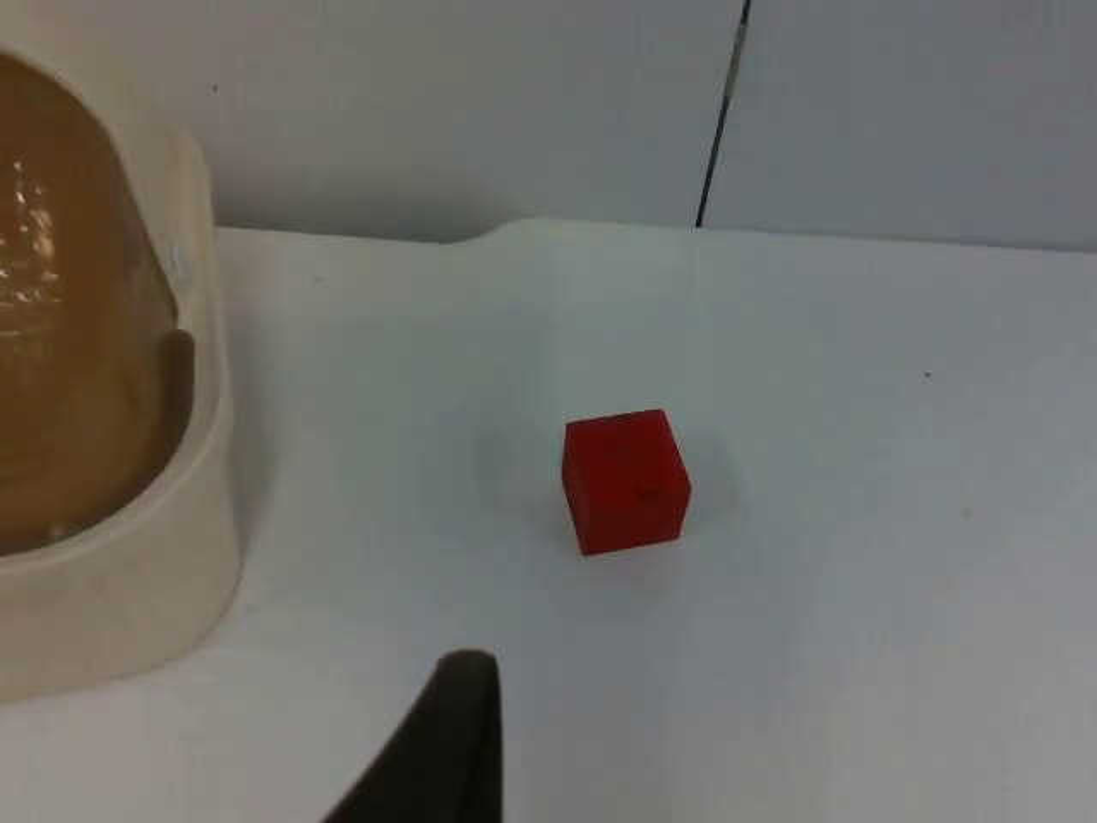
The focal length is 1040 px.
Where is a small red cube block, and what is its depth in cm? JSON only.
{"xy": [626, 480], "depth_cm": 48.9}
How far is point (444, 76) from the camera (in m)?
0.581
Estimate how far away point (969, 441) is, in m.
0.577
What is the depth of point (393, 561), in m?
0.515
